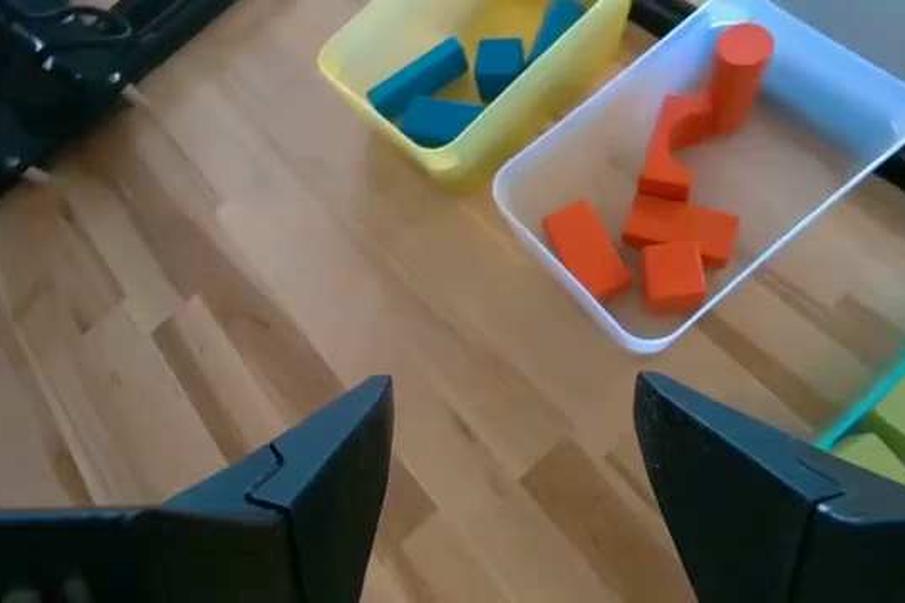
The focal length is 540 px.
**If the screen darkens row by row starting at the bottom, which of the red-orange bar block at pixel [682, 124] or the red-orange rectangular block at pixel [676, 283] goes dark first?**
the red-orange rectangular block

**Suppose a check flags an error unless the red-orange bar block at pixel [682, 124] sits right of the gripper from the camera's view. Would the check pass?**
yes

